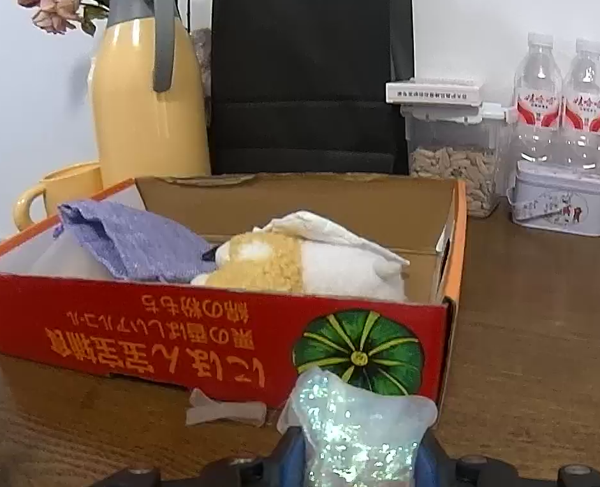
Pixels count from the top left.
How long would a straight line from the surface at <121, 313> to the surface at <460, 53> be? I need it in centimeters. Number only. 54
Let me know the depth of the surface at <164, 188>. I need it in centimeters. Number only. 47
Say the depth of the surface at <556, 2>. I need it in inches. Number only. 19
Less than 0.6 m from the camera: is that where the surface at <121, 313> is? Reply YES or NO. YES
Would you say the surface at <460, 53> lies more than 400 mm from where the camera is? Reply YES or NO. YES
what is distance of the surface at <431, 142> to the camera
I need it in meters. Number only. 0.51
